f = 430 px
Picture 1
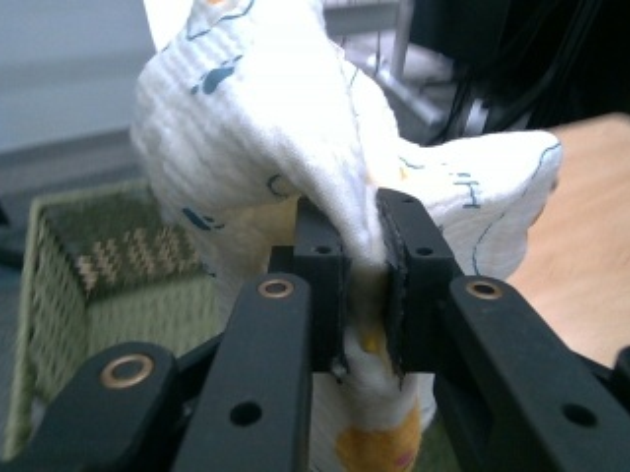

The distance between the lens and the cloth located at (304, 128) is 9 centimetres.
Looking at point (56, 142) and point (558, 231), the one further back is point (56, 142).
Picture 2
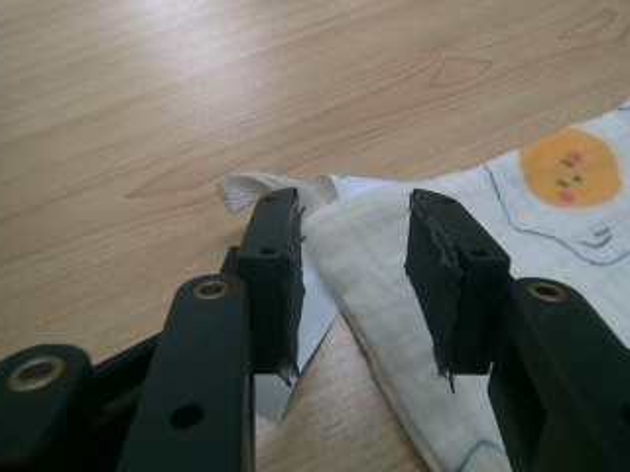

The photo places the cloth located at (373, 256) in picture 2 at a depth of 13 centimetres.
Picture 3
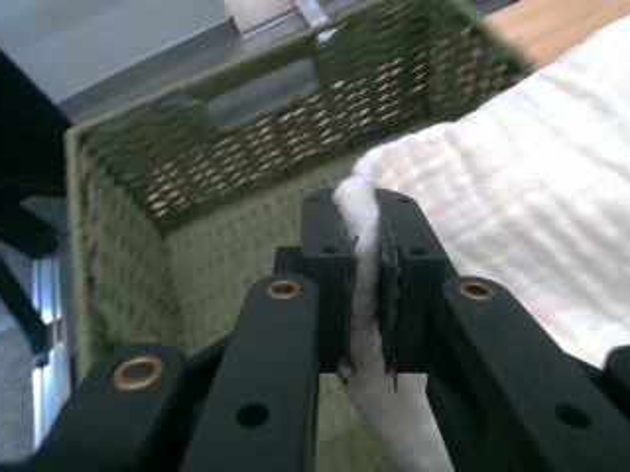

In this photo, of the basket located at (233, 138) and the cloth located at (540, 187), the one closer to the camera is the cloth.
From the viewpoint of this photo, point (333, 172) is 36 centimetres away.
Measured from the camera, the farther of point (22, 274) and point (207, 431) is point (22, 274).
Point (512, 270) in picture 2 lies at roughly 13 centimetres from the camera.
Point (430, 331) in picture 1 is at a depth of 8 centimetres.
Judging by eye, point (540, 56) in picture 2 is 18 centimetres from the camera.
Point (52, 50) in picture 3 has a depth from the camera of 139 centimetres.
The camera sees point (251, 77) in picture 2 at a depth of 18 centimetres.
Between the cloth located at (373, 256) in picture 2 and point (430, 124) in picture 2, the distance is 7 centimetres.
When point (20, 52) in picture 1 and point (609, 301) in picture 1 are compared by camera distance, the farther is point (20, 52) in picture 1.
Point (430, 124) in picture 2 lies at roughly 16 centimetres from the camera.
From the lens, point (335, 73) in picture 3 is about 31 centimetres away.
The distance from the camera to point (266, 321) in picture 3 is 7 centimetres.
